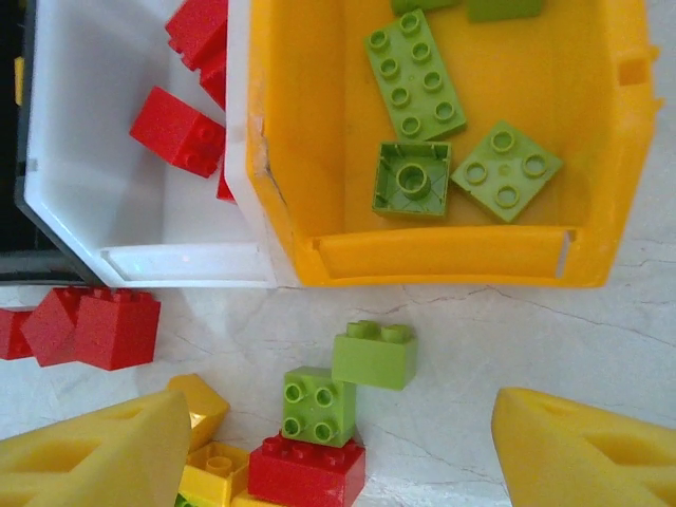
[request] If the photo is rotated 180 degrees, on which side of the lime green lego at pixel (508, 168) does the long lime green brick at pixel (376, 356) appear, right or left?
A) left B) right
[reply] B) right
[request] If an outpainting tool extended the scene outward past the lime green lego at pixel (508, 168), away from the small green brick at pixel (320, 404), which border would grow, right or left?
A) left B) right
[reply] B) right
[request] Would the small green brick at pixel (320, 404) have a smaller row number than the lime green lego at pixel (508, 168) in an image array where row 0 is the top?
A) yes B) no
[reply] B) no
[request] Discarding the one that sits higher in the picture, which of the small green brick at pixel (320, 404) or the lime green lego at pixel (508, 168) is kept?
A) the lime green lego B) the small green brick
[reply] B) the small green brick
